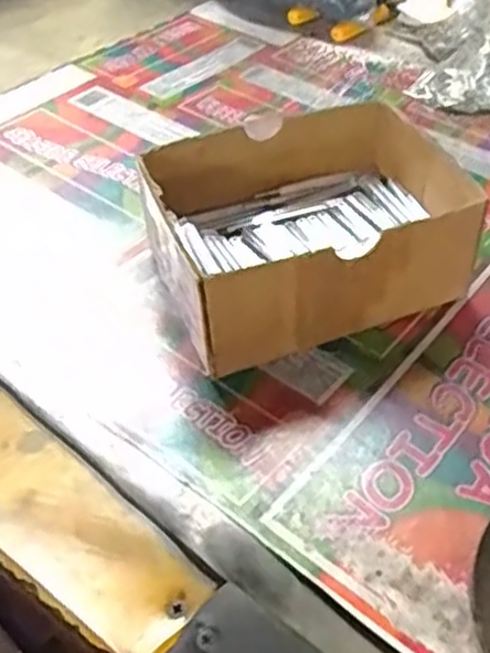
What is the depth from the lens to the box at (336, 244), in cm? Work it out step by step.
Edges: (162, 282), (475, 182)
True size across the line of sight ≈ 18.6 cm
Size in pixels = √((475 - 162)² + (282 - 182)²) = 329 px
Focal length ≈ 760 px
Depth = focal length · true size / size in pixels = 760 · 18.6 / 329 = 43.0 cm
